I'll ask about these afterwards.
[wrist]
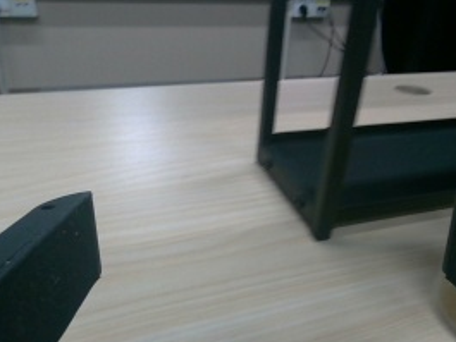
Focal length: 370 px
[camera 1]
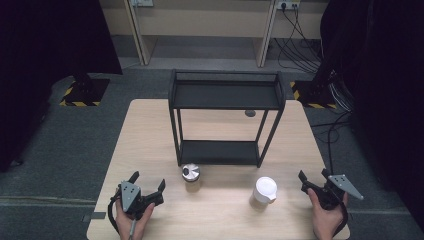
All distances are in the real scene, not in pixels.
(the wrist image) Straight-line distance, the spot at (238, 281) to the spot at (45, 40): 1324 mm.
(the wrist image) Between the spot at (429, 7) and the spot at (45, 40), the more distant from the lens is the spot at (45, 40).
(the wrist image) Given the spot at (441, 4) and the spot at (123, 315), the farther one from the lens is the spot at (441, 4).
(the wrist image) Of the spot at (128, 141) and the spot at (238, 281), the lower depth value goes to the spot at (238, 281).
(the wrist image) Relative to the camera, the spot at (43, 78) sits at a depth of 1297 mm.
